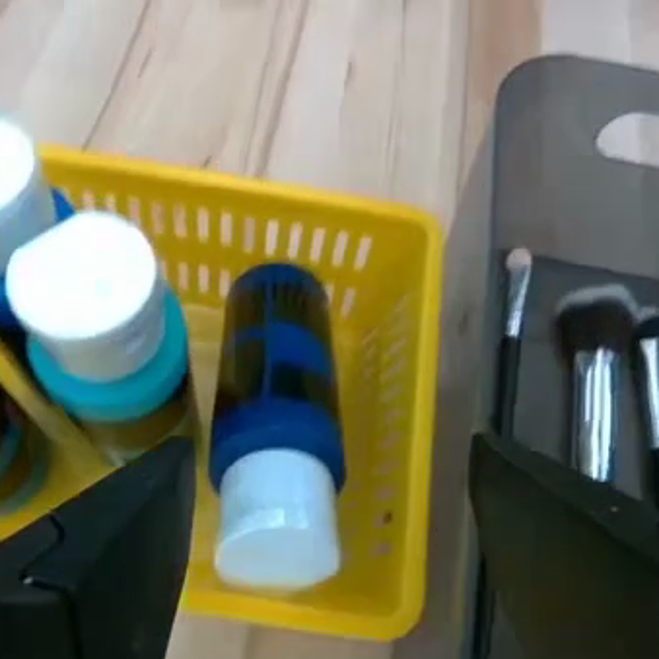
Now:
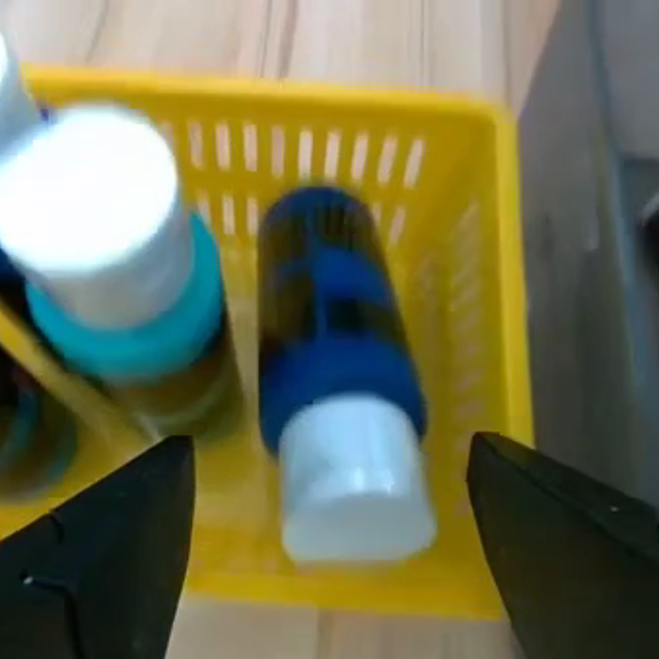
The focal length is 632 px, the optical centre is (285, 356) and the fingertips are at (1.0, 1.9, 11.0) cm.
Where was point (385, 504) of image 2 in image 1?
[302, 539]
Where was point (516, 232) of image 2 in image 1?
[435, 320]
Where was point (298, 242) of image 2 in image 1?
[257, 312]
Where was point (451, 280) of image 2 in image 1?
[384, 356]
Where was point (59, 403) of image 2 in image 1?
[40, 433]
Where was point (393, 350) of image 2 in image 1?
[325, 412]
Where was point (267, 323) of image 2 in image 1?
[225, 377]
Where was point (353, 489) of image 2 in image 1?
[275, 525]
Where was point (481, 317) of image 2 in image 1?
[400, 391]
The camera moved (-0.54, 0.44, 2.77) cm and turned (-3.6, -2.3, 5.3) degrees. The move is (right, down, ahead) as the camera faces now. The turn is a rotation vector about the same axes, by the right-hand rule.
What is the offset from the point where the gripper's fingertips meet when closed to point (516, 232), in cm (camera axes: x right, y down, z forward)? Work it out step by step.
Match in image 1: (435, 320)
Lens distortion: small
With the camera's turn undone = (435, 320) rotated by (3.6, 2.3, -5.3) degrees = (457, 264)
Parallax in x = 457 - 516 = -59 px
Pixels from centre = 457 - 285 = 172 px
Depth = (focal length * move right - pixels from centre * move ahead) / parallax = (632 * (-0.54) - 172 * 2.77) / (-59) = (-341.28 - 476.44) / (-59) = -817.72 / (-59) = 13.9 cm
Right of the camera = (x - centre x) * depth / focal length = (516 - 285) * 13.9 / 632 = 5.1 cm
Down from the camera = (y - centre y) * depth / focal length = (232 - 356) * 13.9 / 632 = -2.7 cm
Offset = (right, down, depth) - fingertips = (5.1, -2.7, 13.9) - (1.0, 1.9, 11.0) = (4.1, -4.6, 2.9) cm
Is that point where the fingertips would close? no
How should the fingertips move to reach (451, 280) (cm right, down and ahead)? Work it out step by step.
Match in image 1: (384, 356)
Lens distortion: small
With the camera's turn undone = (384, 356) rotated by (3.6, 2.3, -5.3) degrees = (408, 306)
Parallax in x = 408 - 451 = -43 px
Pixels from centre = 408 - 285 = 123 px
Depth = (focal length * move right - pixels from centre * move ahead) / parallax = (632 * (-0.54) - 123 * 2.77) / (-43) = (-341.28 - 340.71) / (-43) = -681.99 / (-43) = 15.9 cm
Right of the camera = (x - centre x) * depth / focal length = (451 - 285) * 15.9 / 632 = 4.2 cm
Down from the camera = (y - centre y) * depth / focal length = (280 - 356) * 15.9 / 632 = -1.9 cm
Offset = (right, down, depth) - fingertips = (4.2, -1.9, 15.9) - (1.0, 1.9, 11.0) = (3.2, -3.8, 4.9) cm
Is that point where the fingertips would close? no
